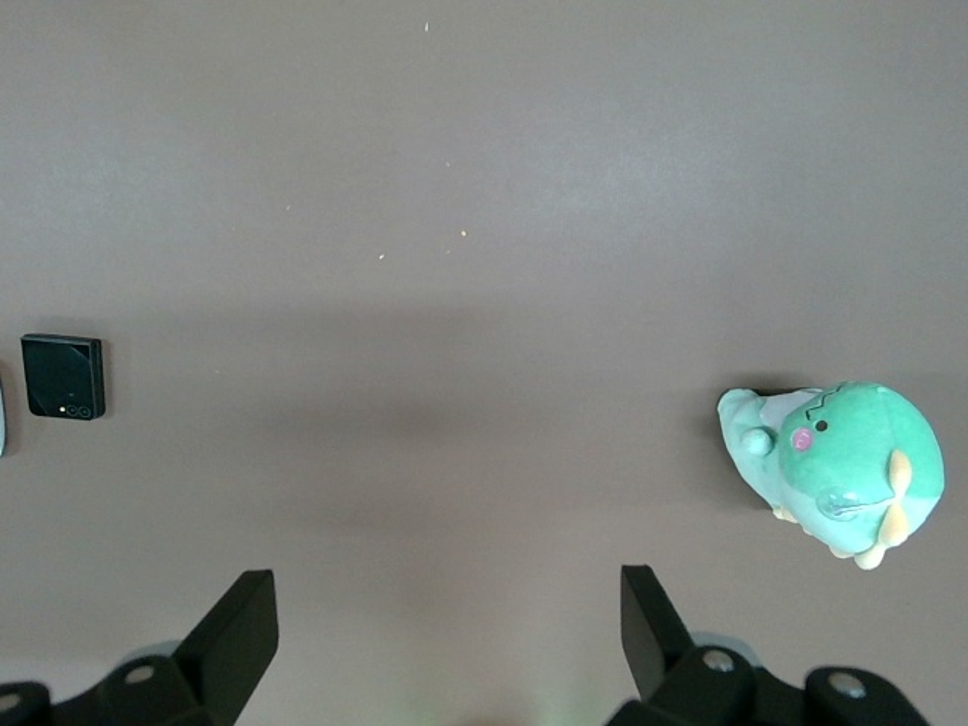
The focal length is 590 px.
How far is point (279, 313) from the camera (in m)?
0.572
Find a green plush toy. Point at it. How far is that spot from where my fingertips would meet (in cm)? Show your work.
Where the fingertips would meet: pixel (449, 578), depth ≈ 16.4 cm
Green plush toy: pixel (844, 462), depth ≈ 39.8 cm
Forward = object depth - fingertip depth = 39.8 - 16.4 = 23.4 cm
Right of the fingertips ≈ 25.6 cm
Down from the fingertips ≈ 0.7 cm
Total distance = √(forward² + right² + down²) = √(23.4² + 25.6² + 0.7²) = 34.7 cm
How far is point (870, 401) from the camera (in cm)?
40.1
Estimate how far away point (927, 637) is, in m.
0.604
